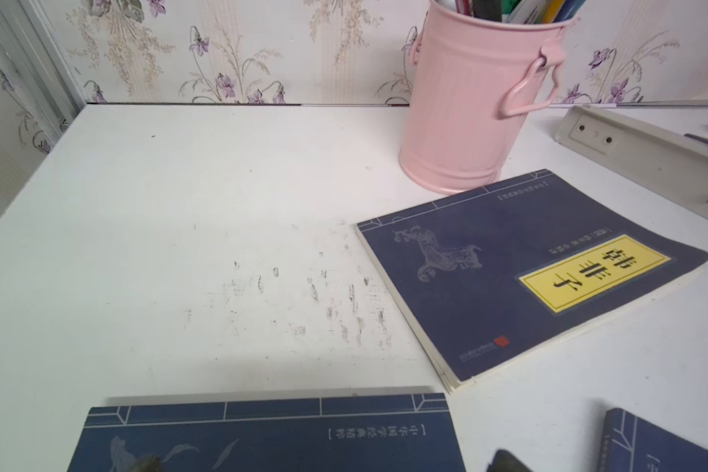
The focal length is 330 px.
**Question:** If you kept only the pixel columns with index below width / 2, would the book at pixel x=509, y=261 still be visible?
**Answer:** no

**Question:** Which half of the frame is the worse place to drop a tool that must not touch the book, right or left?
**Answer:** right

